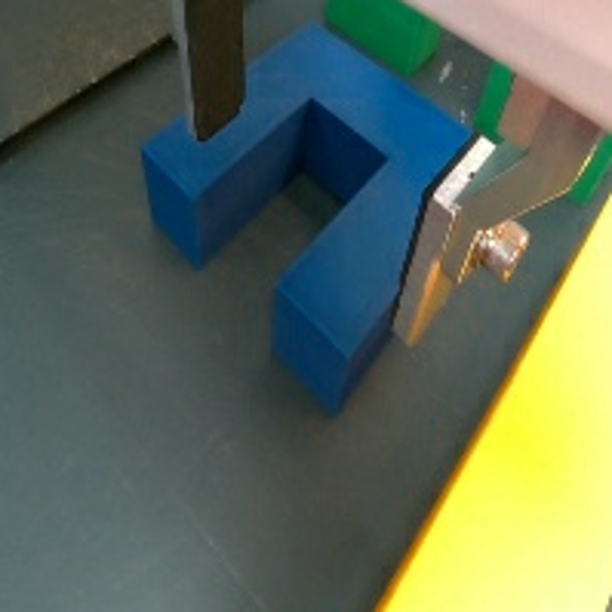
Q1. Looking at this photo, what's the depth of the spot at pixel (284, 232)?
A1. Roughly 20.4 cm.

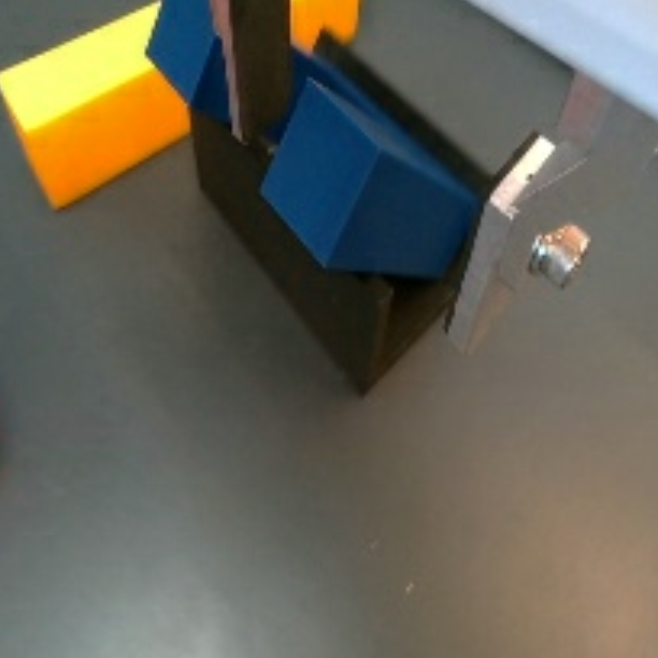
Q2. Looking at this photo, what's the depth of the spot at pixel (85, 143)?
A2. Roughly 23.1 cm.

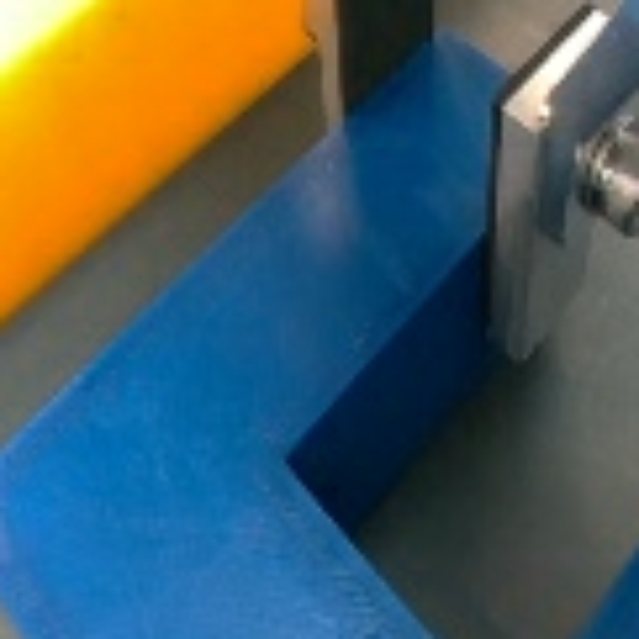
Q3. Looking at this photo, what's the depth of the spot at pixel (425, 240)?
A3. Roughly 14.3 cm.

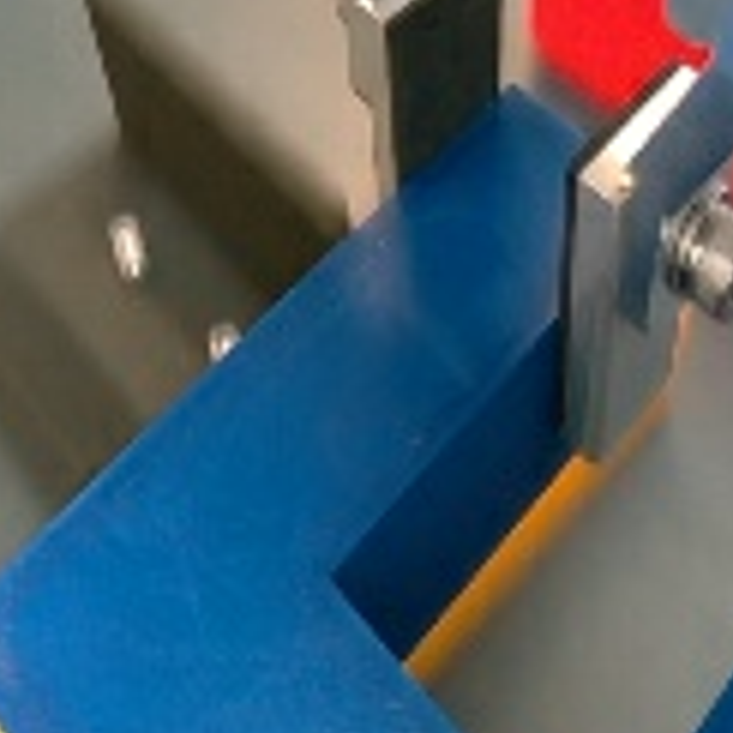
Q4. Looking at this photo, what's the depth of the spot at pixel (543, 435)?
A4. Roughly 15.1 cm.

